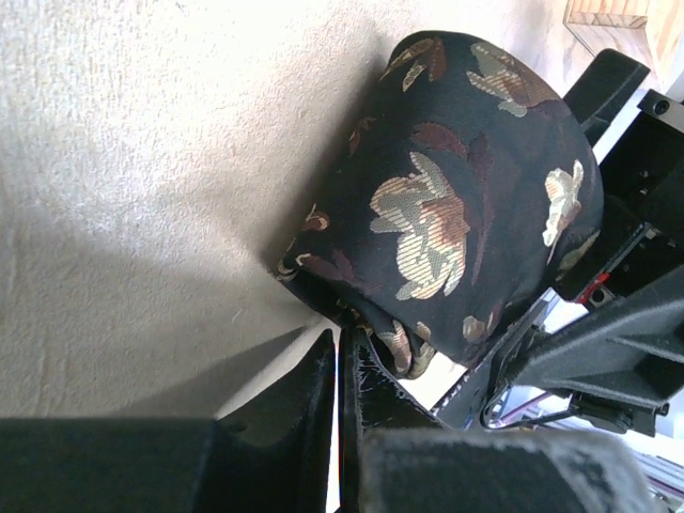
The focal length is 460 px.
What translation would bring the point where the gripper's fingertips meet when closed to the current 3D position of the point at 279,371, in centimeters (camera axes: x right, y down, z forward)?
(-2.2, 1.1, 0.3)

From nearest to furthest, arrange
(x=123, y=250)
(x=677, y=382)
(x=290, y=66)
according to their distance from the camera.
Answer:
(x=123, y=250), (x=290, y=66), (x=677, y=382)

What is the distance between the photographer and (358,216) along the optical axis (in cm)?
11.1

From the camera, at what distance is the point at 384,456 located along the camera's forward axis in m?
0.032

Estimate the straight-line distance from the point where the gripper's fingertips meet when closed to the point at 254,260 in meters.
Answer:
0.042

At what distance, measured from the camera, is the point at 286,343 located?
14.9 centimetres

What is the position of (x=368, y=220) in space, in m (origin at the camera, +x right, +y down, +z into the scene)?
(0.006, -0.008, 0.109)

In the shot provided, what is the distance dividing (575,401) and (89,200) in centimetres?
55.3

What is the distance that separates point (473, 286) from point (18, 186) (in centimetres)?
9.9

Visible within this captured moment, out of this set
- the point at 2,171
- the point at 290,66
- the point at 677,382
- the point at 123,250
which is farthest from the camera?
the point at 677,382

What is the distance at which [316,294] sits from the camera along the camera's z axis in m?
0.135

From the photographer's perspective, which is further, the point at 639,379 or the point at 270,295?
the point at 639,379

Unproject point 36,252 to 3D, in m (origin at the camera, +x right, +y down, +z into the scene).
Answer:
(-0.052, -0.001, 0.080)

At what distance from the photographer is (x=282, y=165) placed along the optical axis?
4.83 inches

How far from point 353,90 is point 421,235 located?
54 millimetres

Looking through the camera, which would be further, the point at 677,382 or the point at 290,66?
the point at 677,382

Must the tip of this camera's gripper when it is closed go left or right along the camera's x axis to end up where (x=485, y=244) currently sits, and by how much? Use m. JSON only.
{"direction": "right", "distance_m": 0.036}

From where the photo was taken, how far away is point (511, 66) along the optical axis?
0.117 meters

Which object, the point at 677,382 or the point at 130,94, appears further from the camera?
the point at 677,382

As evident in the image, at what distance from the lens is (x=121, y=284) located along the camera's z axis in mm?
95

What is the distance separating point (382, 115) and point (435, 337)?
5.9cm

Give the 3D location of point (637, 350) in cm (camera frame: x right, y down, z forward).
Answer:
(11.2, 3.5, 16.5)

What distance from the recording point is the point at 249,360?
136 mm

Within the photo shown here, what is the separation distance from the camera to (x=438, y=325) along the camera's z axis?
11.9 centimetres

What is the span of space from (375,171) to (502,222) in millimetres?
36

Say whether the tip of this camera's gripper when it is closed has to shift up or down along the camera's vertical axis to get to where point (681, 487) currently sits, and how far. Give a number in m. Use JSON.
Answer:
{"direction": "down", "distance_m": 0.332}

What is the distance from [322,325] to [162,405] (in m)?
0.061
